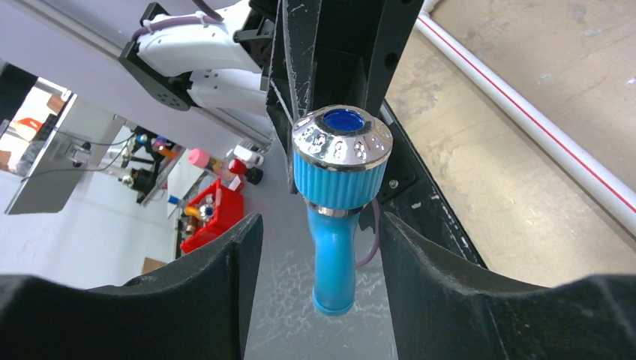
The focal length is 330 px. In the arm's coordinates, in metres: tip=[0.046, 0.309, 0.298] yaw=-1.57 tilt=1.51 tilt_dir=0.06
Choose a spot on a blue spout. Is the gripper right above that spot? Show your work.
Blue spout: pixel (332, 230)
Spot straight below the gripper: (520, 315)
Offset right in the image: about 0.010 m (as if seen from straight overhead; perspective puts the point's pixel left of the landing spot)
Offset up in the image: about -0.011 m (as if seen from straight overhead; perspective puts the point's pixel above the landing spot)
Image right, in the arm's axes = (cos(yaw), sin(yaw)) = (cos(-1.57), sin(-1.57)) = (0.001, -1.000)
Image up, in the arm's axes = (-sin(yaw), cos(yaw)) = (1.000, 0.001)
Move = offset right * image right + offset up * image up = 0.010 * (0.001, -1.000) + (-0.011) * (1.000, 0.001) = (-0.011, -0.010) m
New position = tip + move = (0.046, 0.309) + (-0.011, -0.010) = (0.035, 0.299) m
Distance to move = sqrt((-0.011)^2 + (-0.010)^2) = 0.015 m
Lined up (within 0.02 m)? 0.015 < 0.02, so yes
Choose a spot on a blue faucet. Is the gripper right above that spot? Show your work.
Blue faucet: pixel (343, 140)
Spot straight below the gripper: (520, 315)
Offset right in the image: about 0.038 m (as if seen from straight overhead; perspective puts the point's pixel left of the landing spot)
Offset up in the image: about 0.006 m
Image right, in the arm's axes = (cos(yaw), sin(yaw)) = (cos(-1.57), sin(-1.57)) = (0.001, -1.000)
Image up, in the arm's axes = (-sin(yaw), cos(yaw)) = (1.000, 0.001)
Move = offset right * image right + offset up * image up = 0.038 * (0.001, -1.000) + 0.006 * (1.000, 0.001) = (0.006, -0.038) m
New position = tip + move = (0.046, 0.309) + (0.006, -0.038) = (0.052, 0.271) m
Distance to move = sqrt(0.006^2 + (-0.038)^2) = 0.038 m
Lined up (within 0.02 m)? 0.038 >= 0.02, so no
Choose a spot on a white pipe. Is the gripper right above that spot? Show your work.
White pipe: pixel (606, 187)
Spot straight below the gripper: (520, 315)
Offset right in the image: about 0.110 m
Offset up in the image: about 0.091 m
Image right, in the arm's axes = (cos(yaw), sin(yaw)) = (cos(-1.57), sin(-1.57)) = (0.001, -1.000)
Image up, in the arm's axes = (-sin(yaw), cos(yaw)) = (1.000, 0.001)
Move = offset right * image right + offset up * image up = 0.110 * (0.001, -1.000) + 0.091 * (1.000, 0.001) = (0.091, -0.110) m
New position = tip + move = (0.046, 0.309) + (0.091, -0.110) = (0.137, 0.199) m
Distance to move = sqrt(0.091^2 + (-0.110)^2) = 0.143 m
Lined up (within 0.02 m)? 0.143 >= 0.02, so no
